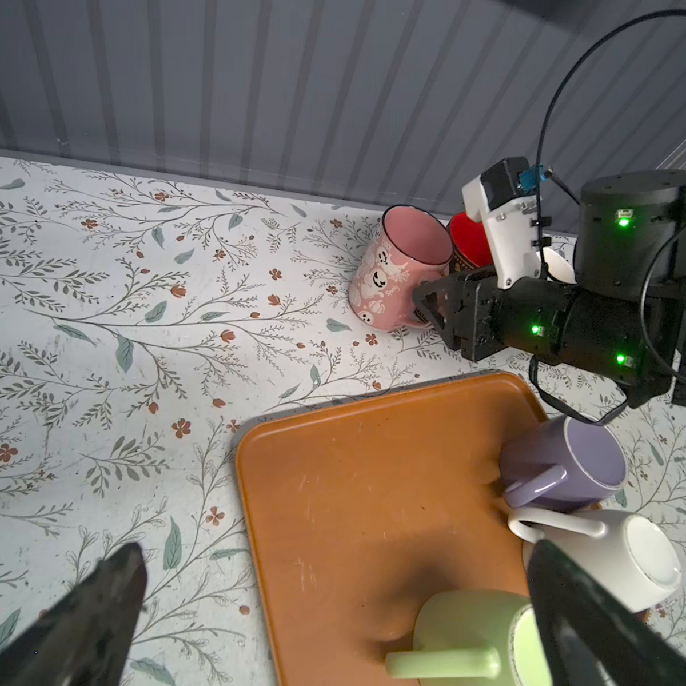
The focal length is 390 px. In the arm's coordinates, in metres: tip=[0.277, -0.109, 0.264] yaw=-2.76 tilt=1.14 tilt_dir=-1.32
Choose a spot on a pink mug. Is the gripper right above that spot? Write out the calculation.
Pink mug: pixel (399, 272)
Spot straight below the gripper: (238, 630)
Error right in the image ≈ 0.119 m
Error up in the image ≈ 0.289 m
Image right, in the arm's axes = (cos(yaw), sin(yaw)) = (cos(-2.76), sin(-2.76)) = (-0.928, -0.372)
Image up, in the arm's axes = (-sin(yaw), cos(yaw)) = (0.372, -0.928)
Move = error right * image right + error up * image up = 0.119 * (-0.928, -0.372) + 0.289 * (0.372, -0.928) = (-0.003, -0.312) m
New position = tip + move = (0.277, -0.109) + (-0.003, -0.312) = (0.274, -0.421) m
Length of the move = sqrt((-0.003)^2 + (-0.312)^2) = 0.312 m
Lined up (within 0.02 m)? 0.312 >= 0.02, so no
